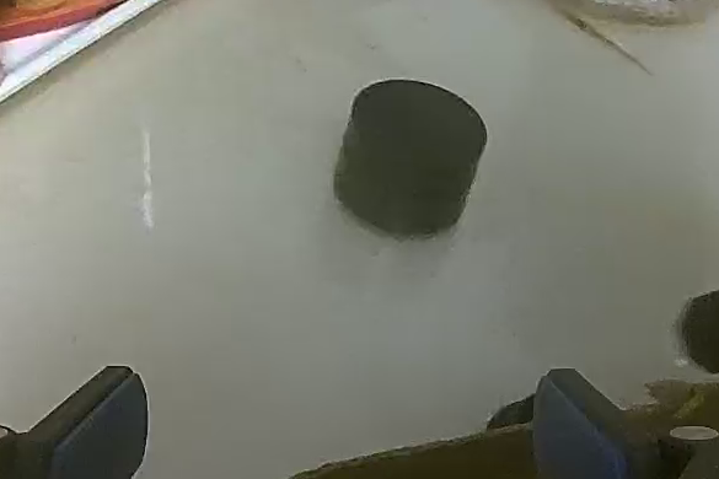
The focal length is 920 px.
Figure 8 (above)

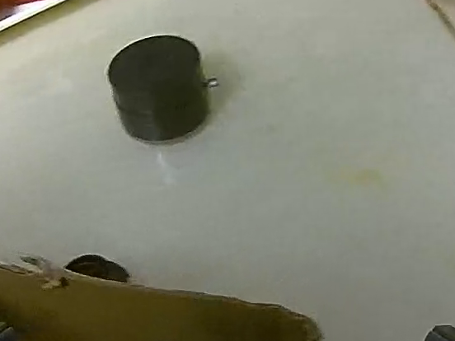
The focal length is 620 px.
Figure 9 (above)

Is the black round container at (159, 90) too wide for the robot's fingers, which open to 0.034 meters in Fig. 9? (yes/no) yes
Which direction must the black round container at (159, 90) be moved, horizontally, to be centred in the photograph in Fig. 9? right
